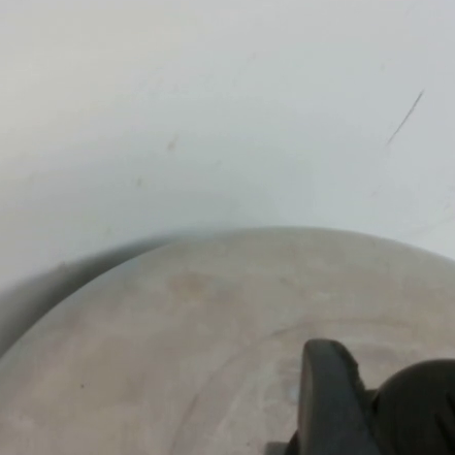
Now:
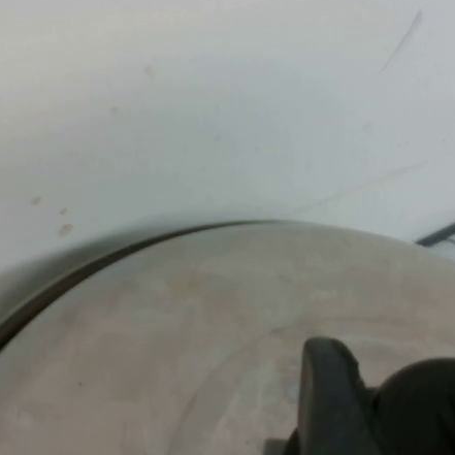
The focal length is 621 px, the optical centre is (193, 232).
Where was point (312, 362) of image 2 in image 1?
on the gripper
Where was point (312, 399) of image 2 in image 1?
on the gripper
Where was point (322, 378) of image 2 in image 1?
on the gripper
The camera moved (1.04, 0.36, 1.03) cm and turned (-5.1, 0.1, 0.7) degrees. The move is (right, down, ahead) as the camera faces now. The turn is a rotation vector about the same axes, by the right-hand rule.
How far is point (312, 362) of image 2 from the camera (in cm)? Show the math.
In image 1: it moves with the camera, so can't triangulate
Depth ≈ 10.2 cm
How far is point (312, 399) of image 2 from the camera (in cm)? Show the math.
In image 1: it moves with the camera, so can't triangulate
Depth ≈ 9.0 cm
